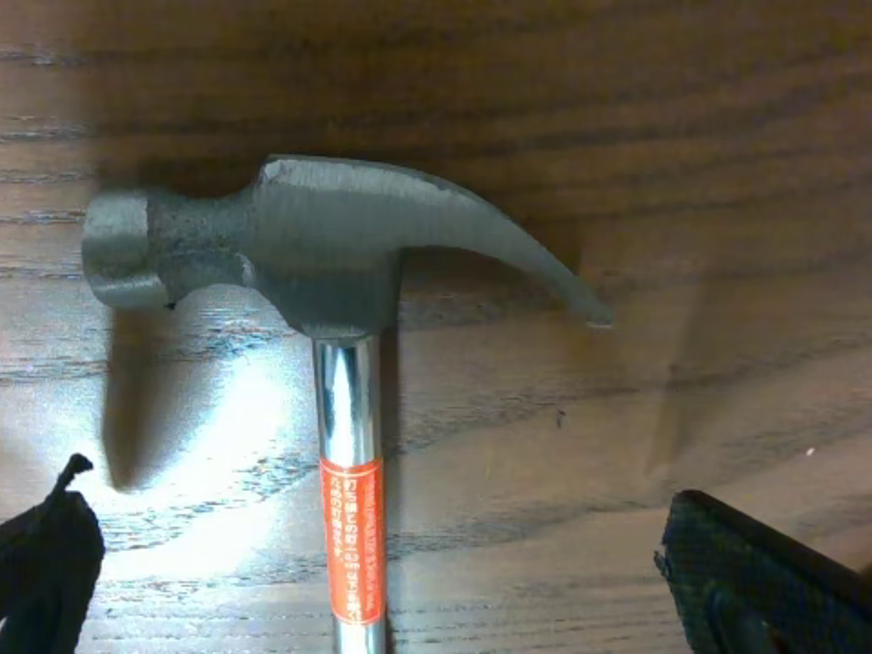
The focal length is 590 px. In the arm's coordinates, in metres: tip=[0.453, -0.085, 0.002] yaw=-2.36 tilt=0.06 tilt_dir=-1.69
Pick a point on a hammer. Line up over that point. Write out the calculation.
Hammer: at (329, 246)
Where the gripper would land: (374, 540)
Offset right in the picture ≈ -0.006 m
Offset up in the picture ≈ 0.049 m
Picture right, in the arm's axes = (cos(yaw), sin(yaw)) = (cos(-2.36), sin(-2.36)) = (-0.710, -0.704)
Picture up, in the arm's axes = (-sin(yaw), cos(yaw)) = (0.704, -0.710)
Move = offset right × picture right + offset up × picture up = -0.006 × (-0.710, -0.704) + 0.049 × (0.704, -0.710) = (0.039, -0.031) m
Target = tip + move = (0.453, -0.085) + (0.039, -0.031) = (0.492, -0.116) m
Length of the move = √(0.039² + (-0.031)²) = 0.050 m
Lined up already (within 0.02 m)? 0.050 ≥ 0.02, so no
